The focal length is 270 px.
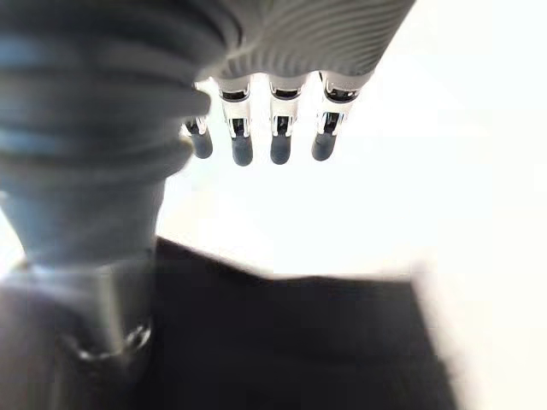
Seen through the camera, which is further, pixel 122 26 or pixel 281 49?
pixel 281 49

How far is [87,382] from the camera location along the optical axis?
0.130 meters

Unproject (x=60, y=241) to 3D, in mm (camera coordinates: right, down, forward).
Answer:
(-45, 5, 61)

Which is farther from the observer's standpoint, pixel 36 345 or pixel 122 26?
pixel 36 345

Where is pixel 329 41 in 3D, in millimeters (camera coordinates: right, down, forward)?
(19, -48, 74)

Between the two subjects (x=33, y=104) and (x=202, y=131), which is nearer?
(x=33, y=104)

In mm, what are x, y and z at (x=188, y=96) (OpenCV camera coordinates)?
(-15, -26, 58)

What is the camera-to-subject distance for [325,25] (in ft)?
0.225

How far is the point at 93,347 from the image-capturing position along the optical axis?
12.9 centimetres

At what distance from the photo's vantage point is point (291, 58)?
8.2cm

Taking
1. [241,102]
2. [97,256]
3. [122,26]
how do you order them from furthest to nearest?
[241,102], [97,256], [122,26]

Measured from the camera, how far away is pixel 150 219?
0.234 ft

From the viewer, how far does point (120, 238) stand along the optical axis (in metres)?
0.068

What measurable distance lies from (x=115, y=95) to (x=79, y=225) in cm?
3.0

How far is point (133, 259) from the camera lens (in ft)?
0.244

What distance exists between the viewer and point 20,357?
0.077 metres

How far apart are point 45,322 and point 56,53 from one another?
7.2cm

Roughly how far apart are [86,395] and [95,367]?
12 millimetres

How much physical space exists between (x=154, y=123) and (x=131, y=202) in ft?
0.063

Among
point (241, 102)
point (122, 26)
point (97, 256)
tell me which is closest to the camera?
point (122, 26)

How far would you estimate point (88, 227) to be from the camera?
0.061 metres

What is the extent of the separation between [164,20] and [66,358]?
10.2cm

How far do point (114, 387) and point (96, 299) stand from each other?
4.09 inches
